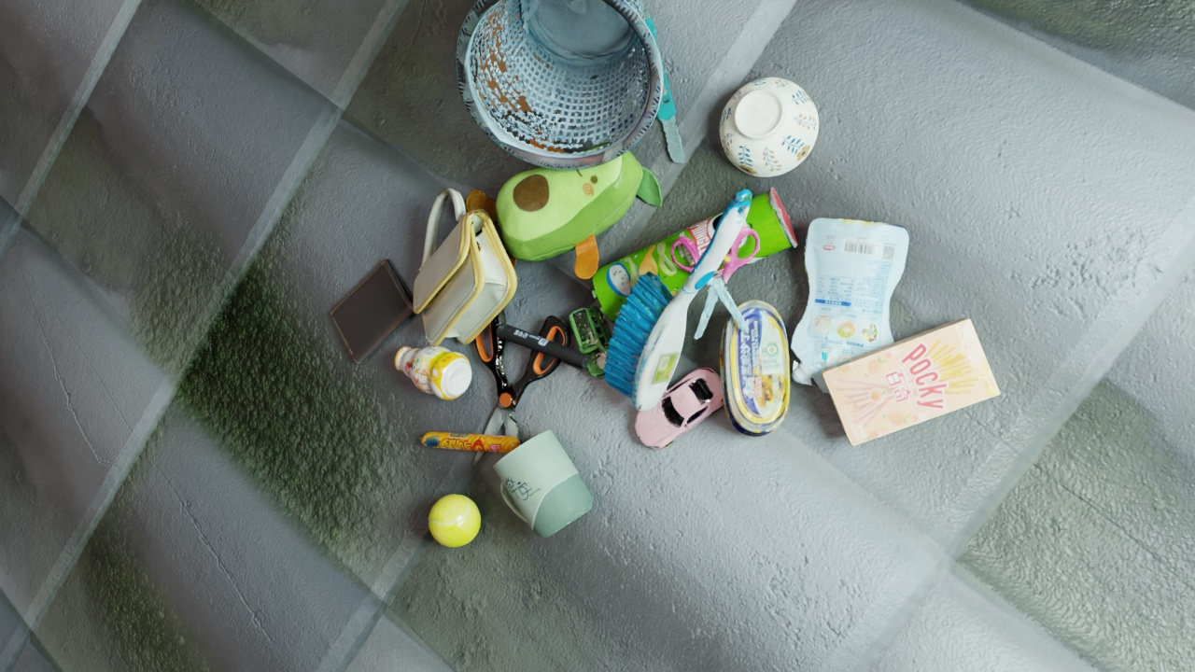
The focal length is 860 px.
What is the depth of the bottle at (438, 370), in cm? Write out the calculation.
Edges: (395, 355), (470, 383)
True size parallel to the image plane ≈ 10.5 cm
Size in pixels = sqrt((470 - 395)^2 + (383 - 355)^2) = 80 px
Distance from the camera = focal length * true size / size in pixels = 860 * 10.5 / 80 = 112.9 cm
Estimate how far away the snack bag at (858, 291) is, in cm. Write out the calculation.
Edges: (842, 218), (819, 383)
True size parallel to the image plane ≈ 18.1 cm
Size in pixels = sqrt((842 - 819)^2 + (383 - 218)^2) = 167 px
Distance from the camera = focal length * true size / size in pixels = 860 * 18.1 / 167 = 93.2 cm
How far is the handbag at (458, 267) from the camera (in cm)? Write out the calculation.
Edges: (460, 194), (427, 343)
True size parallel to the image plane ≈ 19.3 cm
Size in pixels = sqrt((460 - 427)^2 + (343 - 194)^2) = 153 px
Distance from the camera = focal length * true size / size in pixels = 860 * 19.3 / 153 = 108.5 cm
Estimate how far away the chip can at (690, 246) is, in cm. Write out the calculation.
Edges: (598, 303), (789, 215)
True size parallel to the image plane ≈ 24.2 cm
Size in pixels = sqrt((789 - 598)^2 + (303 - 215)^2) = 210 px
Distance from the camera = focal length * true size / size in pixels = 860 * 24.2 / 210 = 99.1 cm
